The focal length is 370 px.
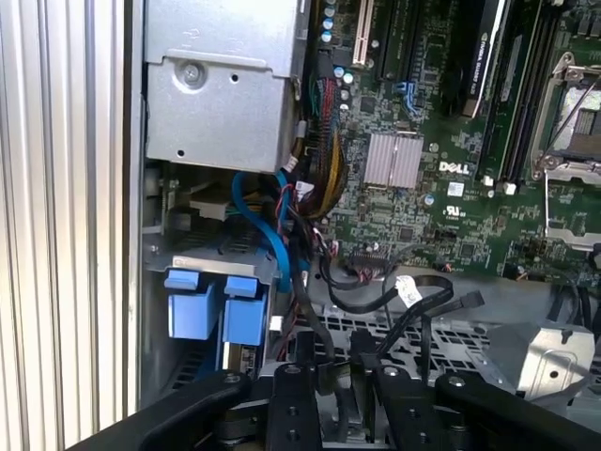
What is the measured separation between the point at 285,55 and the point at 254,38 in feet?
0.050

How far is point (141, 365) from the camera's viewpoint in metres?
0.211

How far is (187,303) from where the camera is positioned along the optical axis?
0.203 metres

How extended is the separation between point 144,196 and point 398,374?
0.486 feet

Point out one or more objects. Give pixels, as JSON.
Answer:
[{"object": "wire", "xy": [324, 337]}]

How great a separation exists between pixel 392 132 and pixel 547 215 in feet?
0.470

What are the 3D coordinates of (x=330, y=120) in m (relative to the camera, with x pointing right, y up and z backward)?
(0.018, 0.069, -0.234)

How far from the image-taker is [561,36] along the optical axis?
0.945 feet

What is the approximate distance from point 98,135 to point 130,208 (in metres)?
0.204

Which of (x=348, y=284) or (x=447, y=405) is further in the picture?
(x=348, y=284)

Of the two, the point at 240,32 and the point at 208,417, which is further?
the point at 240,32

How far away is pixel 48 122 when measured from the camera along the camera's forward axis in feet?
1.092

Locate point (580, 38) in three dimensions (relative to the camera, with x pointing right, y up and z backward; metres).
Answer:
(0.219, 0.150, -0.288)

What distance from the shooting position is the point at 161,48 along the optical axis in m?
0.163

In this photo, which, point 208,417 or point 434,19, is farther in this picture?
point 434,19

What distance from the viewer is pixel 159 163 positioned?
0.200 metres

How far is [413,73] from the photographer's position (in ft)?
0.976

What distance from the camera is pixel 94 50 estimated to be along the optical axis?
318 millimetres
